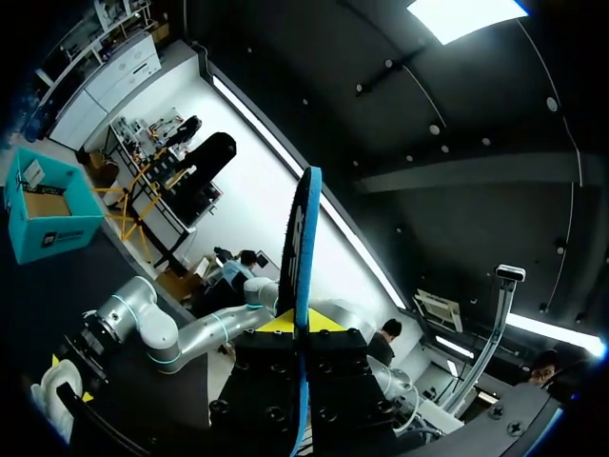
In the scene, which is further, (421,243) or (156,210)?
(421,243)

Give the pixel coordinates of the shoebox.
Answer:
[48,214]

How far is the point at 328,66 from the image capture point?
6.426 feet

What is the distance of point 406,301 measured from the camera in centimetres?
382.3

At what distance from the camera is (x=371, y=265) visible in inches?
144.24

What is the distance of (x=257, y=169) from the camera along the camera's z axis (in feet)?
10.083

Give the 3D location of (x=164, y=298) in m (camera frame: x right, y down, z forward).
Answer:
(-0.651, 0.306, 0.745)

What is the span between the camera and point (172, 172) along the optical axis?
87.33 inches

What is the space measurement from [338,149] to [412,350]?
5377 millimetres

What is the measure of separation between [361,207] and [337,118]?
60.31 inches

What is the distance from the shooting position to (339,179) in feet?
10.432

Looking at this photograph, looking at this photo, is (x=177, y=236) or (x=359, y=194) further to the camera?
(x=359, y=194)

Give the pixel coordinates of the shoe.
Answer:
(47,405)

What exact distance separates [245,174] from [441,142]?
108.74 inches

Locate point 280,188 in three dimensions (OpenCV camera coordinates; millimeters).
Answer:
(-372, -725, 3228)

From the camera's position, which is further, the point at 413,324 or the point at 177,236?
the point at 413,324

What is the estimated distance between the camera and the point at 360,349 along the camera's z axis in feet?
0.239

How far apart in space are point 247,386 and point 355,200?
11.223ft

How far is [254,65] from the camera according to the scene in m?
2.481

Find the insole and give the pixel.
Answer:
[304,239]
